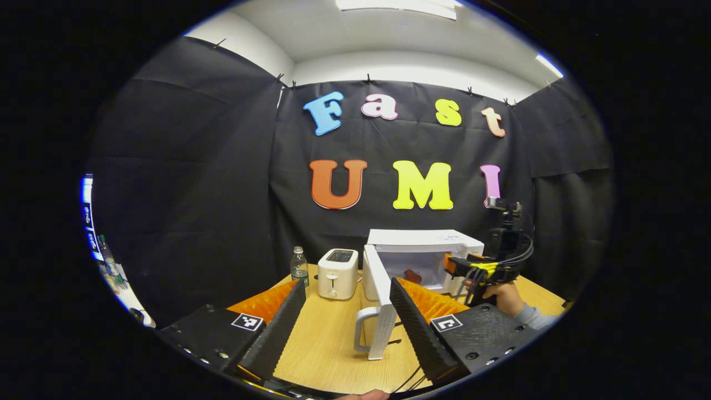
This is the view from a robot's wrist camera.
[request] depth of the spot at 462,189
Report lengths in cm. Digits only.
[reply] 86.1
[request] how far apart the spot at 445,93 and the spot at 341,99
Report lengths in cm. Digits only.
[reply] 72.9
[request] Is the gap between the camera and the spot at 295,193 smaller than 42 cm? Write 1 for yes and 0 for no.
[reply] 0
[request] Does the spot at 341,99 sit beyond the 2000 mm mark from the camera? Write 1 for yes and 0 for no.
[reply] 0
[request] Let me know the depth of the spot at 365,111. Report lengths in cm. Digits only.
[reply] 93.4
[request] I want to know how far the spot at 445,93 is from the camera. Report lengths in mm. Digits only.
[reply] 890
